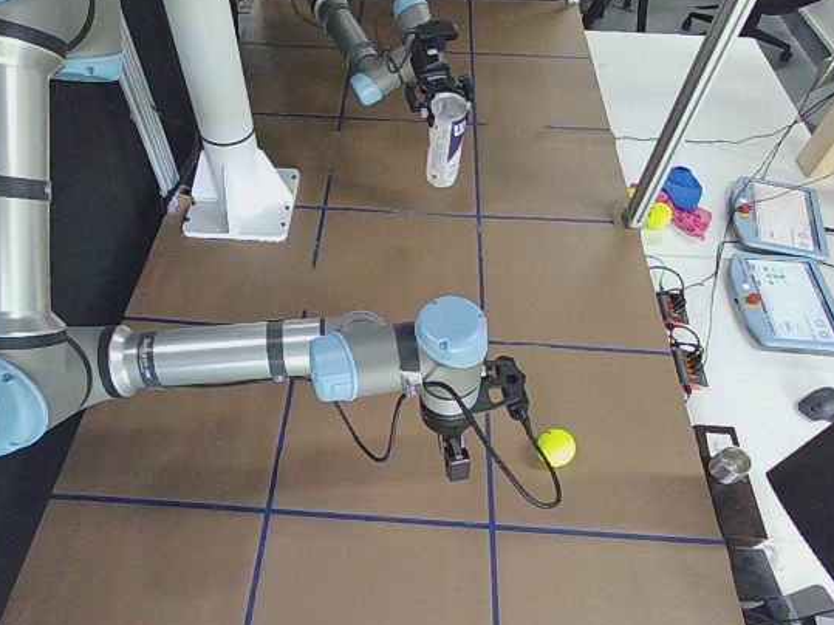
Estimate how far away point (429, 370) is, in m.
0.609
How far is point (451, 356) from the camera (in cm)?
59.0
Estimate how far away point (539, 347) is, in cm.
122.9
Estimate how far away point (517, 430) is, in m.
1.112
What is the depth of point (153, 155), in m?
1.343
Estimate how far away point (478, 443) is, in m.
1.097
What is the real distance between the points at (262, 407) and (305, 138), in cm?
88.3
